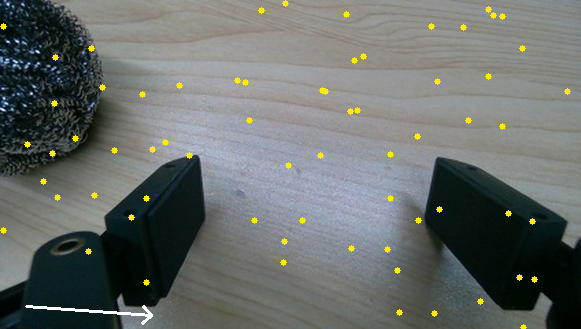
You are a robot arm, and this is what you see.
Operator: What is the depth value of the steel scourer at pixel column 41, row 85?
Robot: ~8.8 centimetres
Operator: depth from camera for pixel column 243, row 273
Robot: ~9.3 centimetres
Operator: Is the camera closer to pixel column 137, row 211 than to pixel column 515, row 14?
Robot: Yes
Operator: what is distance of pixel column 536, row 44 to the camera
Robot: ~14.1 centimetres
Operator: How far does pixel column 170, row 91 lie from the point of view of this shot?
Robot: ~12.8 centimetres
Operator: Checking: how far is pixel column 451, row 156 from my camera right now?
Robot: ~11.3 centimetres
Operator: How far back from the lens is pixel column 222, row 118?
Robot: ~12.1 centimetres
